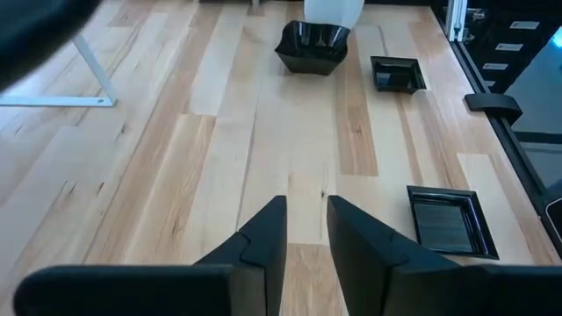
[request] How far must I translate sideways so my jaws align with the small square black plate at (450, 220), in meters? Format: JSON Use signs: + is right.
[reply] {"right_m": 0.138}
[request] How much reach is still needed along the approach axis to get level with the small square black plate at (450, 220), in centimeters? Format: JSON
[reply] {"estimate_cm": 12.3}
